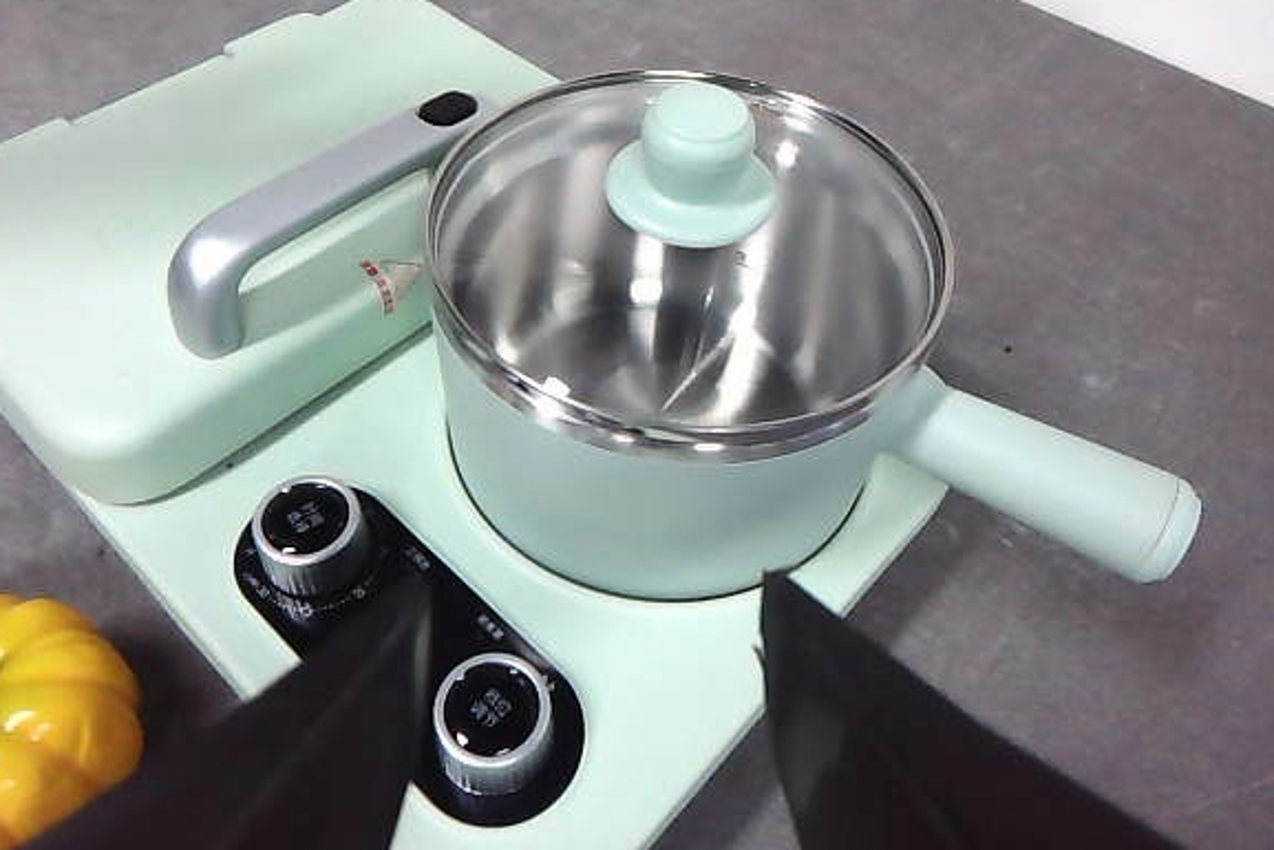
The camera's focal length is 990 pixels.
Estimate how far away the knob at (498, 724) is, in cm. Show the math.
Physical size ~ 3.2 cm
Edges: (436, 724), (550, 724)
Size in pixels = 550 - 436 = 114 px
Distance = focal length * physical size / size in pixels = 990 * 3.2 / 114 = 27.8 cm
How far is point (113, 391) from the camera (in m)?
0.33
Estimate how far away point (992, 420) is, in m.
0.29
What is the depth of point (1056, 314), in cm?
48.6
